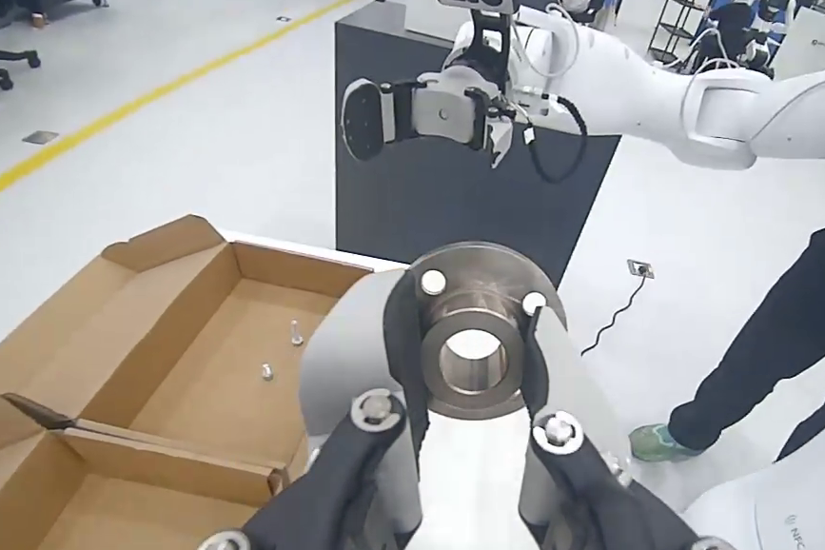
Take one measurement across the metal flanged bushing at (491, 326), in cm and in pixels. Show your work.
Actual span ≈ 5.2 cm
Edge pixels: (483, 243), (500, 415)
Span in the image = √((500 - 483)² + (415 - 243)²) = 173 px
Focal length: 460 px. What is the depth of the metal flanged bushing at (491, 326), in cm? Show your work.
Depth = focal length · actual span / span in the image = 460 · 5.2 / 173 = 13.8 cm
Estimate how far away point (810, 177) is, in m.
3.854
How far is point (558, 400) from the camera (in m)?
0.100
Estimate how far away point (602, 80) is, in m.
0.500
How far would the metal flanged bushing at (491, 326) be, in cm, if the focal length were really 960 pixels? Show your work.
Depth = focal length · actual span / span in the image = 960 · 5.2 / 173 = 28.9 cm
